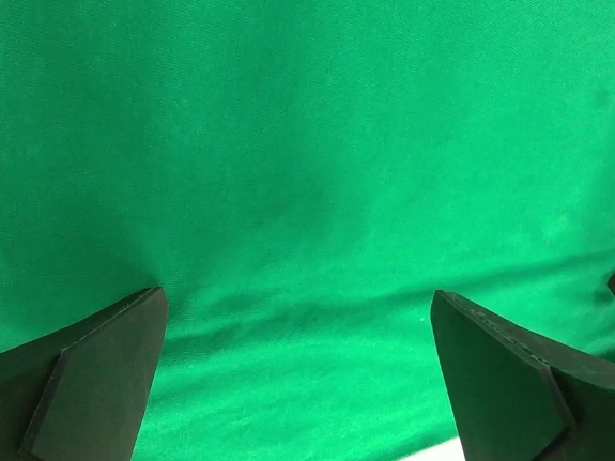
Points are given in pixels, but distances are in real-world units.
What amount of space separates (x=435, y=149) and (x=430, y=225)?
34 millimetres

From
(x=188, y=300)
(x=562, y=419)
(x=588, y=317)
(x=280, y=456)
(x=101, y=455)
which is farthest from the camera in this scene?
(x=588, y=317)

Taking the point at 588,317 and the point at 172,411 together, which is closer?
the point at 172,411

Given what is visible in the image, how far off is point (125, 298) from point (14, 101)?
5.8 cm

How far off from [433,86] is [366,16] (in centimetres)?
3.9

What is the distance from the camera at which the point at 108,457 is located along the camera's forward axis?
105 millimetres

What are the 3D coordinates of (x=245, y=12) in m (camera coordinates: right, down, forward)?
(-0.017, -0.059, 0.126)

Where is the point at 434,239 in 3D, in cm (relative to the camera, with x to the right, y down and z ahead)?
(5.6, 0.4, 20.3)

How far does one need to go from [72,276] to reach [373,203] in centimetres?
10.6

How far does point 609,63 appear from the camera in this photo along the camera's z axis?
213mm

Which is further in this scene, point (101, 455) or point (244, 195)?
point (244, 195)

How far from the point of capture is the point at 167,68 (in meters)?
0.12

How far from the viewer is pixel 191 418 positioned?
17.8 centimetres

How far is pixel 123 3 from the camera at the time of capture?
111 millimetres

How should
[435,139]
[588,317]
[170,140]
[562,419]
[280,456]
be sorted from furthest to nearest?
[588,317]
[280,456]
[435,139]
[170,140]
[562,419]

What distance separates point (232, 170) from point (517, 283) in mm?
183

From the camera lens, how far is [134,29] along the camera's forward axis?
11.4cm

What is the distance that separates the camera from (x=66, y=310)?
13.6 cm

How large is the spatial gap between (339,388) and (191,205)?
4.76 inches

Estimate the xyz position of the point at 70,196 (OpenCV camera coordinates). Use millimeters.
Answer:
(-64, -9, 123)

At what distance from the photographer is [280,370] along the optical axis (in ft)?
0.62

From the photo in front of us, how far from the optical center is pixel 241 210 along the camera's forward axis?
151 mm

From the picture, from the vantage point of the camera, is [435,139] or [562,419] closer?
[562,419]
